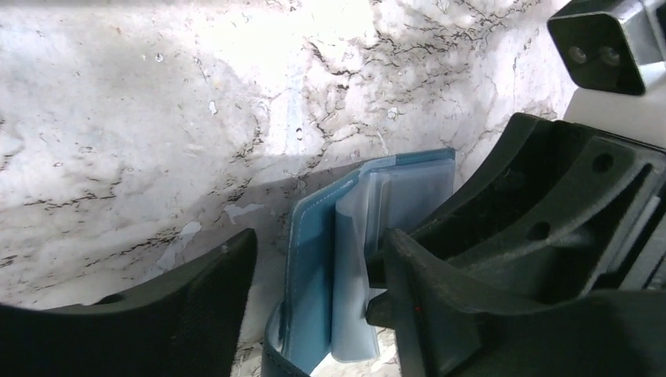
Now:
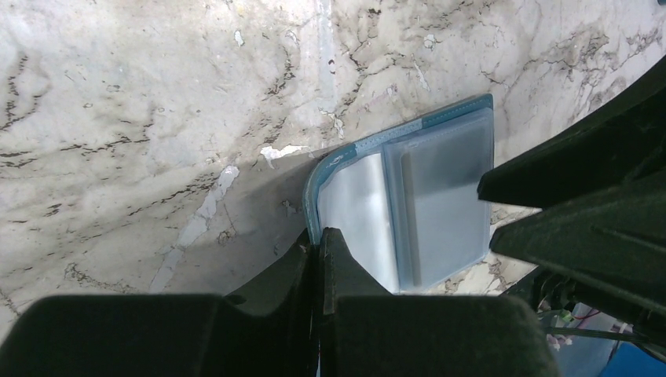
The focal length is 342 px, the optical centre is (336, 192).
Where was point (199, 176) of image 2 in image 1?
[161, 230]
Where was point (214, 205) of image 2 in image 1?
[173, 257]
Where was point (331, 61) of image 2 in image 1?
[299, 129]
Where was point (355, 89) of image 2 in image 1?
[319, 154]
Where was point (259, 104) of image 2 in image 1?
[226, 166]
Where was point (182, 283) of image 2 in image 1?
hidden
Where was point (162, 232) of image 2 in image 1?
[117, 282]
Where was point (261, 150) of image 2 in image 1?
[225, 207]
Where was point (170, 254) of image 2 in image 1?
hidden
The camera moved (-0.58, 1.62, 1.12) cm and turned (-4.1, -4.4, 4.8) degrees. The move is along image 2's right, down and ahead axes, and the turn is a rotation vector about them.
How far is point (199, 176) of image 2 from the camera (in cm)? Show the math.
Same point in image 1: (161, 230)
Lens distortion: small
Corrected for the turn = (161, 230) rotated by (4.1, 4.4, -4.8) degrees = (197, 217)
Parallax in y = 217 - 176 = 41 px
Pixels from centre = 217 - 192 = 25 px
Depth = (focal length * move down - pixels from centre * move ahead) / parallax = (342 * 1.62 - 25 * 1.12) / 41 = (554.04 - 28) / 41 = 526.04 / 41 = 12.8 cm
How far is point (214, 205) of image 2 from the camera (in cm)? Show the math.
Same point in image 1: (173, 257)
Lens distortion: small
Corrected for the turn = (173, 257) rotated by (4.1, 4.4, -4.8) degrees = (211, 242)
Parallax in y = 242 - 205 = 37 px
Pixels from centre = 242 - 192 = 50 px
Depth = (focal length * move down - pixels from centre * move ahead) / parallax = (342 * 1.62 - 50 * 1.12) / 37 = (554.04 - 56) / 37 = 498.04 / 37 = 13.5 cm
